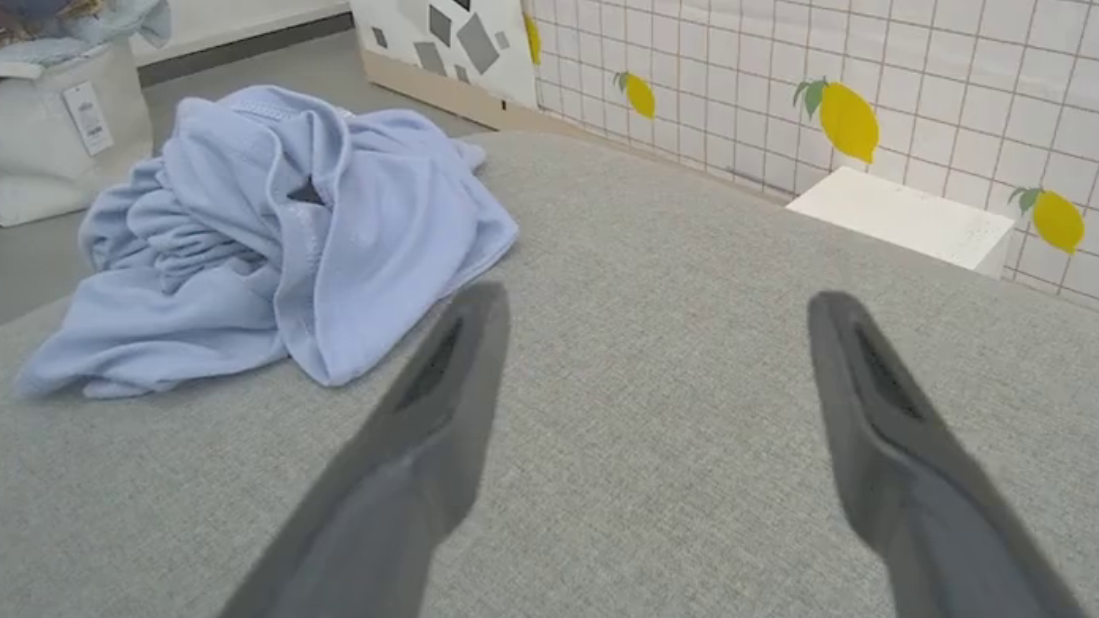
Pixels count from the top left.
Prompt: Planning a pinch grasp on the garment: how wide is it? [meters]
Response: 0.221 m

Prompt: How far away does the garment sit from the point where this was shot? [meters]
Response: 0.316 m

